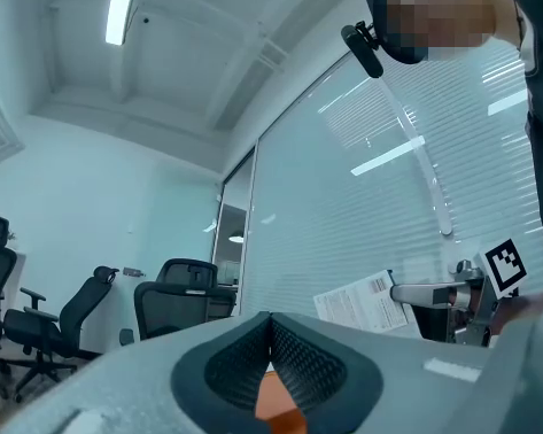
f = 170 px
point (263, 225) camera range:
1.1 meters
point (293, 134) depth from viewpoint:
1.1 meters
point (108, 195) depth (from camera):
1.5 meters
